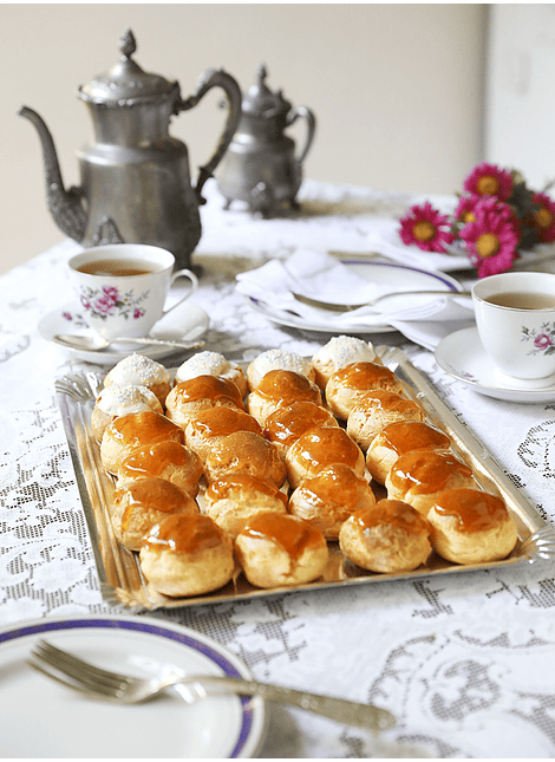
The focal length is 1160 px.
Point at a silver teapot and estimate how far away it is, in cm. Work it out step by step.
Position in the image: (135, 160)
Endpoints: (109, 242), (161, 77)
Size in the image = sqrt((161 - 109)^2 + (242 - 77)^2) = 173 px
Real size: about 15.3 cm
Depth = focal length * real size / size in the image = 1160 * 15.3 / 173 = 102.6 cm
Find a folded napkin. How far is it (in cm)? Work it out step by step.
Position in the image: (352, 290)
Endpoints: (241, 273), (472, 323)
Size in the image = sqrt((472 - 241)^2 + (323 - 273)^2) = 236 px
Real size: about 20.2 cm
Depth = focal length * real size / size in the image = 1160 * 20.2 / 236 = 99.3 cm
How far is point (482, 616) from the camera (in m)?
0.666
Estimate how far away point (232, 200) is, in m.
1.283
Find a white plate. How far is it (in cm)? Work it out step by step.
Position in the image: (374, 275)
Endpoints: (268, 318), (452, 278)
Size in the image = sqrt((452 - 268)^2 + (318 - 278)^2) = 188 px
Real size: about 17.2 cm
Depth = focal length * real size / size in the image = 1160 * 17.2 / 188 = 106.1 cm
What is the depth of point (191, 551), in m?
0.660
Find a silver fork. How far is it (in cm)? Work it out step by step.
Position in the image: (194, 690)
Endpoints: (27, 662), (392, 715)
Size in the image = sqrt((392 - 27)^2 + (715 - 662)^2) = 369 px
Real size: about 19.5 cm
Depth = focal length * real size / size in the image = 1160 * 19.5 / 369 = 61.3 cm
